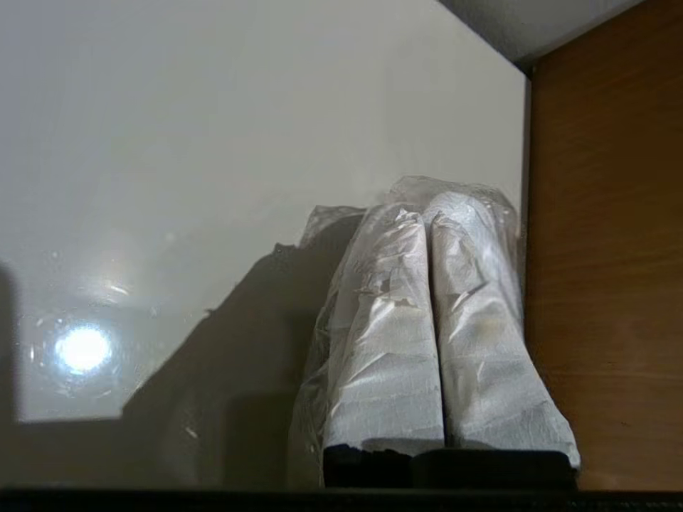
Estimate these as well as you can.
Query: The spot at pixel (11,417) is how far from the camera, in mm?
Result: The spot at pixel (11,417) sits about 126 millimeters away.
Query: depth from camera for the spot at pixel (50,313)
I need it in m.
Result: Somewhere near 0.133 meters.
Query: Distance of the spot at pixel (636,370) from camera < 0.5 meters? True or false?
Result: true
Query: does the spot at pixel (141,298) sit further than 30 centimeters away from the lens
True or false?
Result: false
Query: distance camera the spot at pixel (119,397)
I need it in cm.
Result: Maybe 14.2 centimeters.
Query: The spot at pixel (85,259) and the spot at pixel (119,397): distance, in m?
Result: Just about 0.042 meters.
